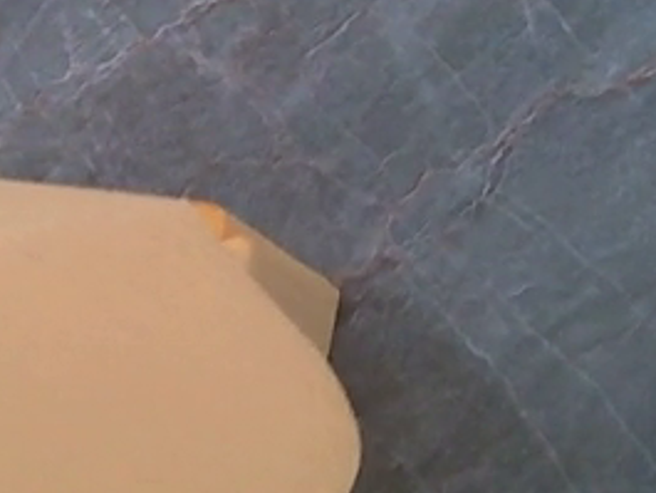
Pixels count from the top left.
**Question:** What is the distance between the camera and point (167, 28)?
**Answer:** Point (167, 28) sits about 16.9 cm away.

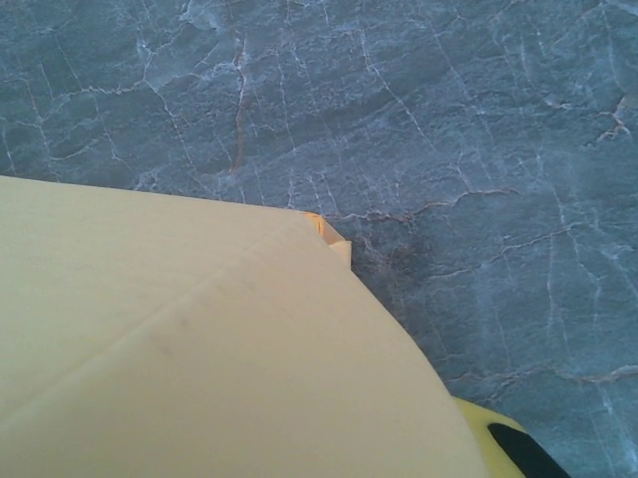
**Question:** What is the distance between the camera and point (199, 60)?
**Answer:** Point (199, 60) sits about 12.3 cm away.

